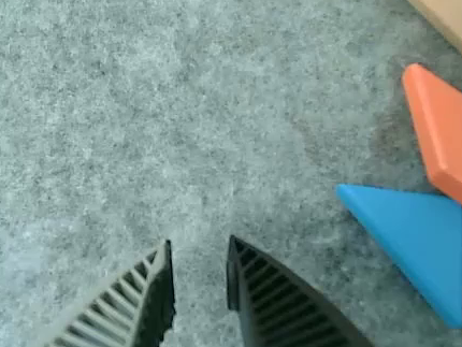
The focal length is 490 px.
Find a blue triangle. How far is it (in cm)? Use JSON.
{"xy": [419, 236], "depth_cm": 12.0}
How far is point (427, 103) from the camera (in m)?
0.121
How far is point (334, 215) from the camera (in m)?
0.129
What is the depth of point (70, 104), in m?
0.143
